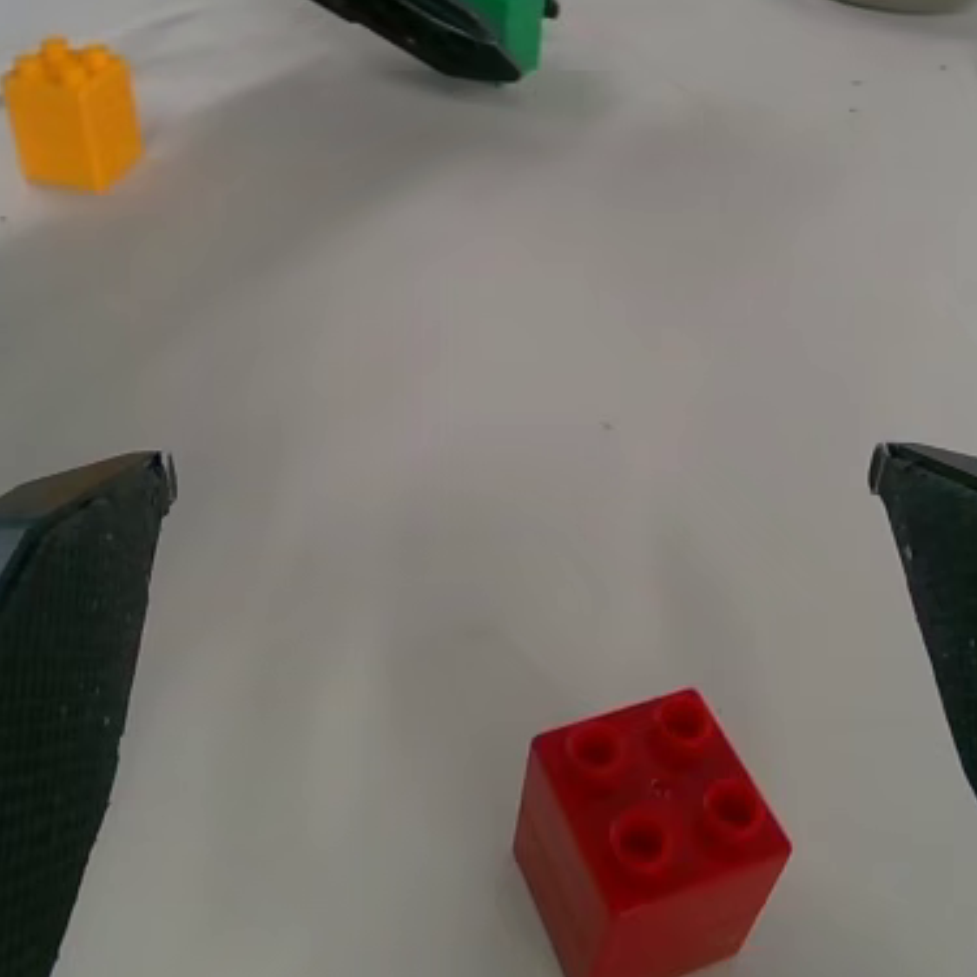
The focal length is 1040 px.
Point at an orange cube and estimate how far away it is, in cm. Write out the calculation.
Position in the image: (69, 97)
Endpoints: (58, 36), (84, 188)
Span in pixels = sqrt((84 - 58)**2 + (188 - 36)**2) = 154 px
True span ~ 4.9 cm
Depth = focal length * true span / span in pixels = 1040 * 4.9 / 154 = 33.1 cm
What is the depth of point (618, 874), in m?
0.148
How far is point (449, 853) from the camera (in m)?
0.186
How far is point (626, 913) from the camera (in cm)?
14.5
